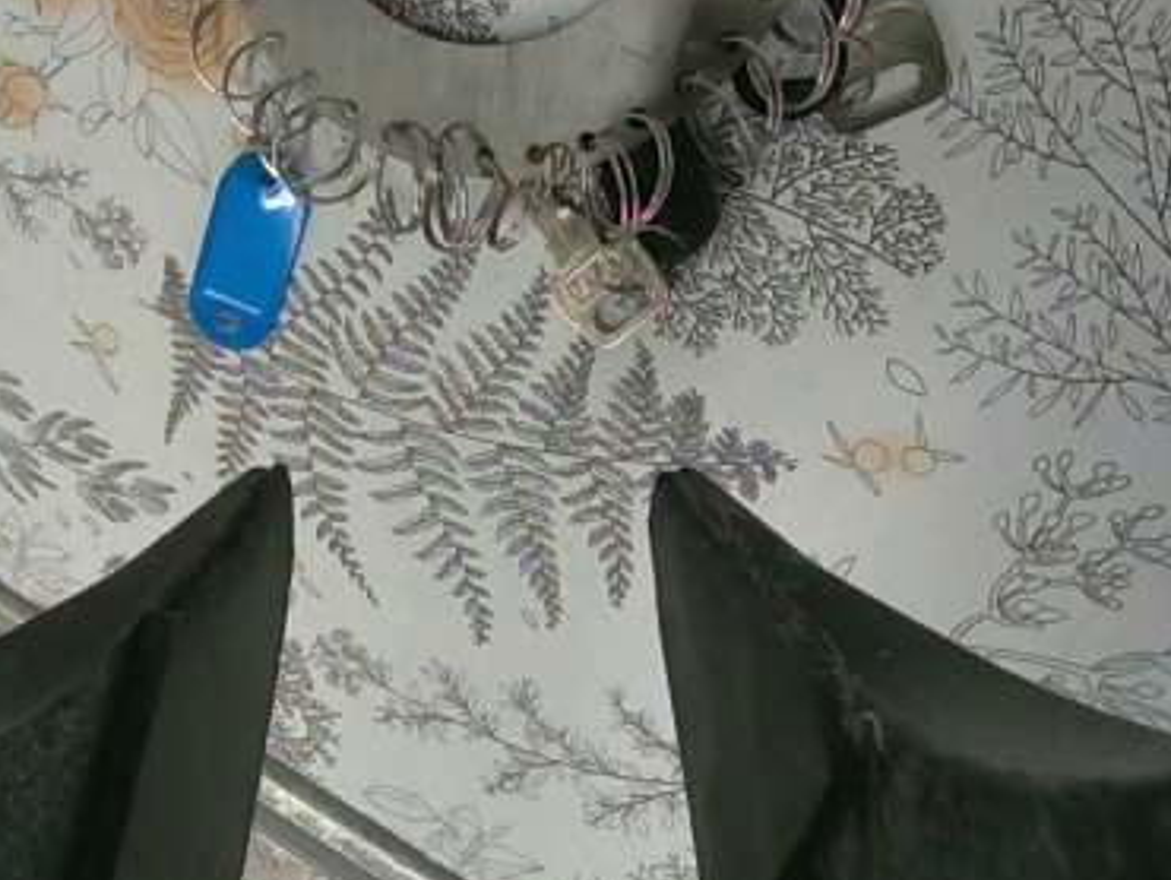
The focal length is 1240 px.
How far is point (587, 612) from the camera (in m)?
0.280
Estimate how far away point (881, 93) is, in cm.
22.6
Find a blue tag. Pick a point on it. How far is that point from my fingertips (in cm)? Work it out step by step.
Where the fingertips would meet: pixel (473, 489), depth ≈ 14.9 cm
Blue tag: pixel (254, 238), depth ≈ 28.8 cm
Ahead = object depth - fingertip depth = 28.8 - 14.9 = 13.9 cm
Right of the fingertips ≈ -5.1 cm
Down from the fingertips ≈ -4.1 cm
Straight-line distance = √(ahead² + right² + down²) = √(13.9² + (-5.1)² + (-4.1)²) = 15.4 cm
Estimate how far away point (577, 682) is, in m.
0.286
